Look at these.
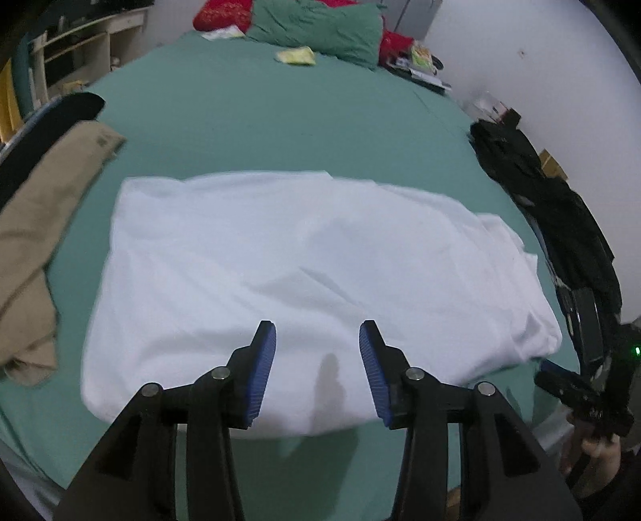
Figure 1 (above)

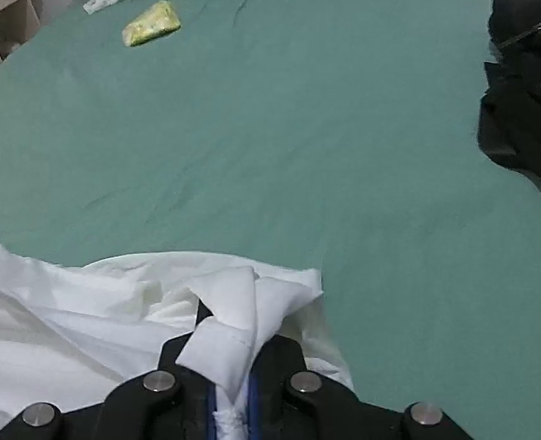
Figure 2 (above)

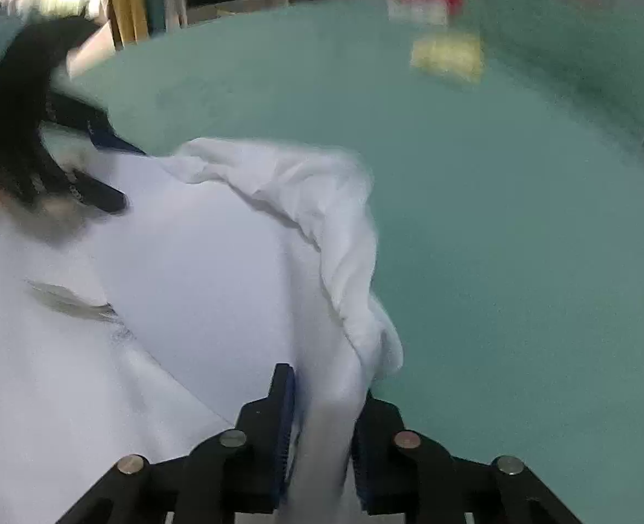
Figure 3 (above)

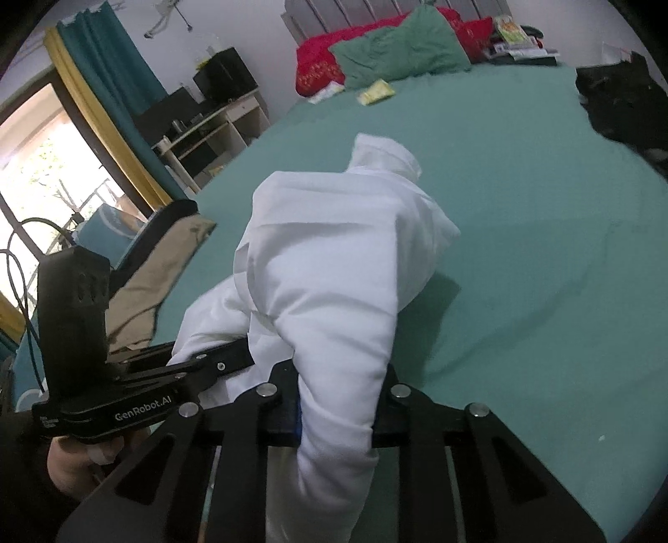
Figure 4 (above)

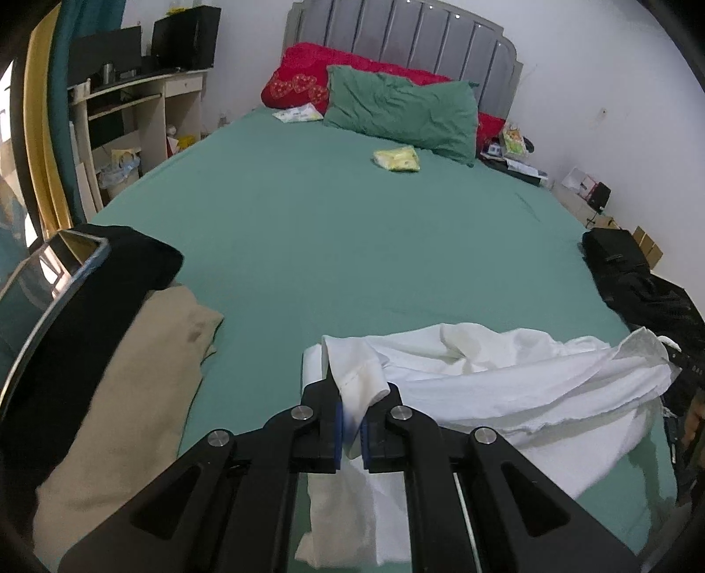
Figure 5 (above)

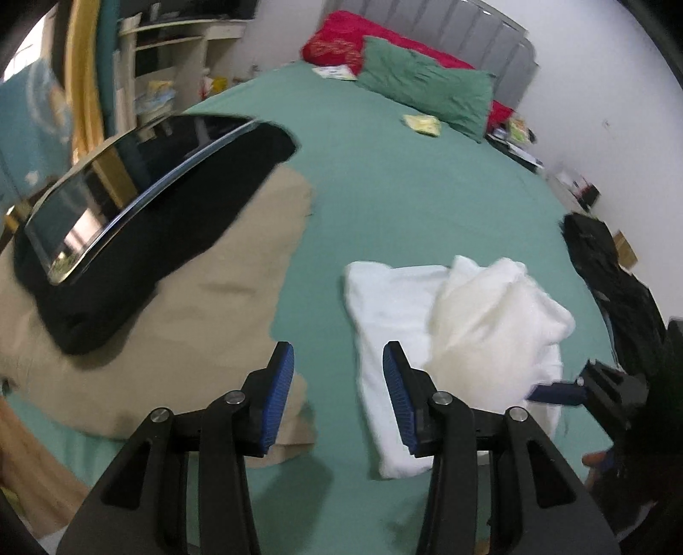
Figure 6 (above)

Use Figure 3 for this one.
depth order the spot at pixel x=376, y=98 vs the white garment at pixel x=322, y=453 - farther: The spot at pixel x=376, y=98
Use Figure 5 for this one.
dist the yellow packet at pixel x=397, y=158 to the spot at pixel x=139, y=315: 673 millimeters
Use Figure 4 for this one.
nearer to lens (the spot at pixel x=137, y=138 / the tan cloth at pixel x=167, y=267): The tan cloth at pixel x=167, y=267
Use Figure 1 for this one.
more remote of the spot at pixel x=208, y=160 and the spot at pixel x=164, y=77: The spot at pixel x=164, y=77
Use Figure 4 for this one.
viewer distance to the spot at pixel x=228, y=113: 1462 millimeters
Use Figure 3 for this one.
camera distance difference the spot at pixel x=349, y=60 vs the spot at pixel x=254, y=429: 419 millimeters
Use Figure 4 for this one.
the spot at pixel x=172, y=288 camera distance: 401 millimeters
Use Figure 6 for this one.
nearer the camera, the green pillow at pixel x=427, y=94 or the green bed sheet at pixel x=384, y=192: The green bed sheet
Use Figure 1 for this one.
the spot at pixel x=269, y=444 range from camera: 127 millimeters
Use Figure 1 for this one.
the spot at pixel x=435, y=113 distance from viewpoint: 664 millimeters
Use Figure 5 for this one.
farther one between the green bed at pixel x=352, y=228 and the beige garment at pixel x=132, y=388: The green bed
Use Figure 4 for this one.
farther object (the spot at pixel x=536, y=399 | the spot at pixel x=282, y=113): The spot at pixel x=282, y=113
